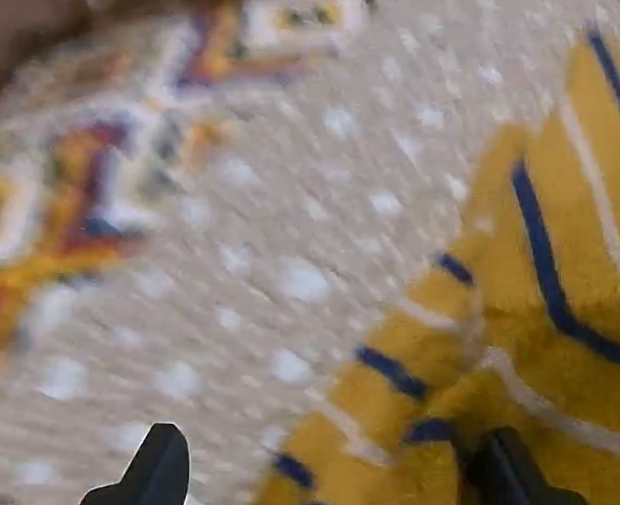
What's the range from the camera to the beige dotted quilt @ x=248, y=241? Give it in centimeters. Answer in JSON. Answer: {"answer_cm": 22.9}
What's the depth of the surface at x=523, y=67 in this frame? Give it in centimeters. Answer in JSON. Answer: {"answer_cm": 30.4}
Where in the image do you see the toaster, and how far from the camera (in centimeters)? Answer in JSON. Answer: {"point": null, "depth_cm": null}
